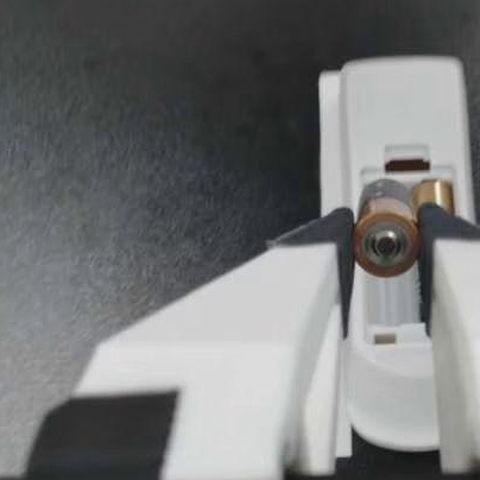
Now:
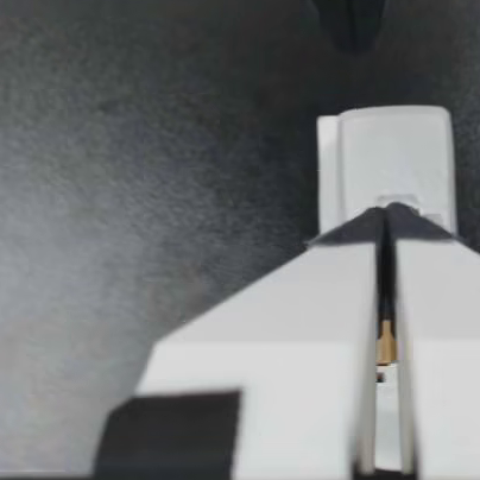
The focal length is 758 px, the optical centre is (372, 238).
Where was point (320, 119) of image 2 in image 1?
[322, 75]
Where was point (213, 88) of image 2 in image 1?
[206, 46]
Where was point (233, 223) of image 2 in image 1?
[224, 185]
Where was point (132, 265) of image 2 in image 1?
[113, 229]
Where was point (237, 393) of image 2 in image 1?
on the gripper
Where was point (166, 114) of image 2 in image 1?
[155, 72]
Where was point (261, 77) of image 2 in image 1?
[259, 35]
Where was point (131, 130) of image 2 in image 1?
[116, 88]
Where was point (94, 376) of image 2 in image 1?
[66, 347]
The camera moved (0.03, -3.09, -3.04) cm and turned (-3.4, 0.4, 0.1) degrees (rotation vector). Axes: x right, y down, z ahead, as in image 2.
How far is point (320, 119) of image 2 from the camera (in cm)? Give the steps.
In image 1: (322, 75)
Lens distortion: small
Without the rotation = (322, 75) rotated by (3.4, -0.4, -0.1) degrees = (316, 27)
Disparity in y = 27 - 119 = -92 px
Pixels from centre = 27 - 238 = -211 px
Depth = (focal length * move down - pixels from centre * move ahead) / disparity = (758 * (-3.09) - (-211) * (-3.04)) / (-92) = (-2342.22 - 641.44) / (-92) = -2983.66 / (-92) = 32.4 cm
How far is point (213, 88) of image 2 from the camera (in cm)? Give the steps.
In image 1: (206, 46)
Lens distortion: small
Without the rotation = (206, 46) rotated by (3.4, -0.4, -0.1) degrees = (197, -3)
Disparity in y = -3 - 88 = -91 px
Pixels from centre = -3 - 238 = -241 px
Depth = (focal length * move down - pixels from centre * move ahead) / disparity = (758 * (-3.09) - (-241) * (-3.04)) / (-91) = (-2342.22 - 732.64) / (-91) = -3074.86 / (-91) = 33.8 cm
